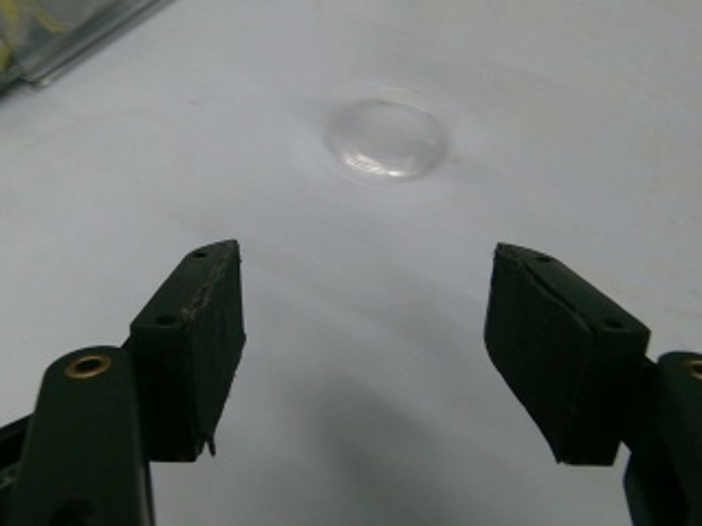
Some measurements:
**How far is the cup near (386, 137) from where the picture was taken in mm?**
192

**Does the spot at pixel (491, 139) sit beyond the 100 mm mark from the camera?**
yes

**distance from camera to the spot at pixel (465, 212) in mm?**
174

